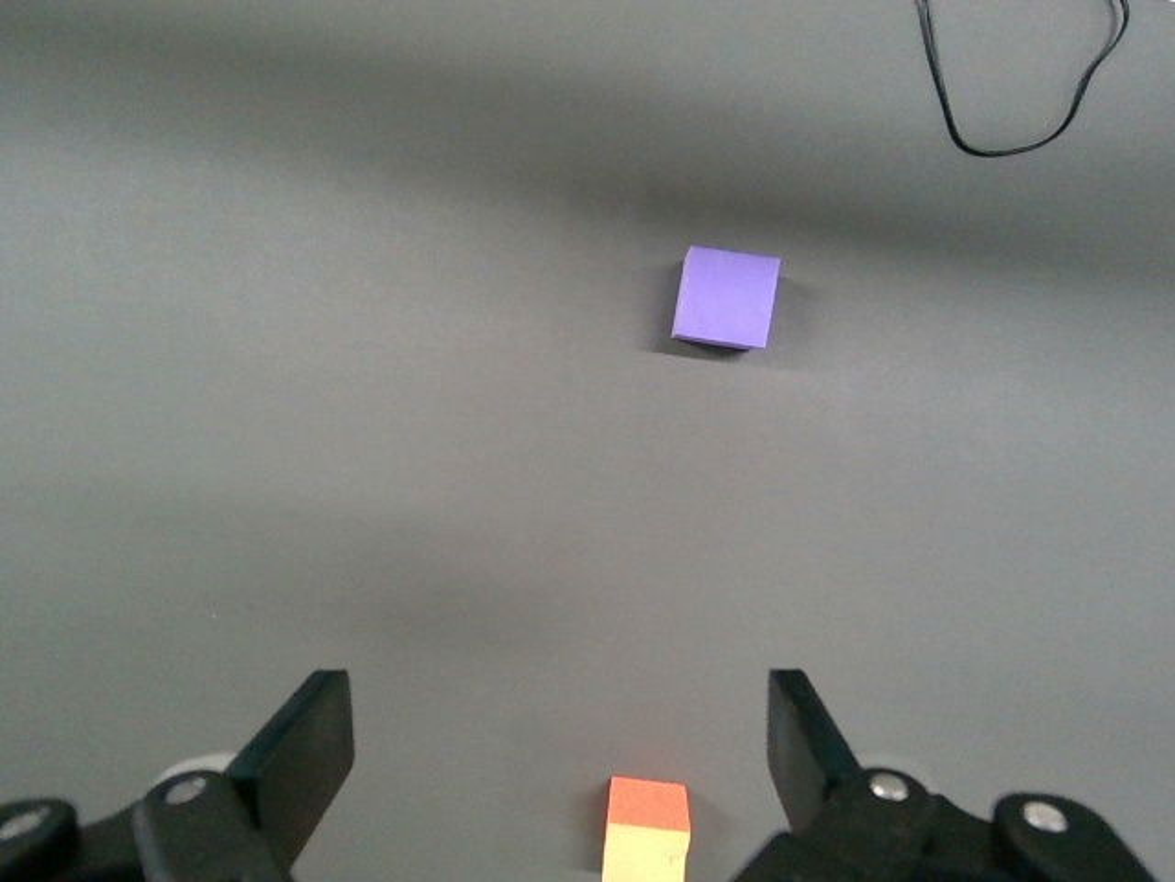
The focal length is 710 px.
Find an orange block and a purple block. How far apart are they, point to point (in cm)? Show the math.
Orange block: at (645, 825), depth ≈ 51.9 cm
Purple block: at (726, 298), depth ≈ 47.8 cm
Gap across the image ≈ 38.2 cm
Depth gap = 51.9 − 47.8 = 4.1 cm
Distance = √(gap across the image² + depth gap²) = √(38.2² + 4.1²) = 38.4 cm
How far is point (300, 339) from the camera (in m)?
0.558
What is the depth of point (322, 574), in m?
0.575
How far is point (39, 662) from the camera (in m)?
0.596
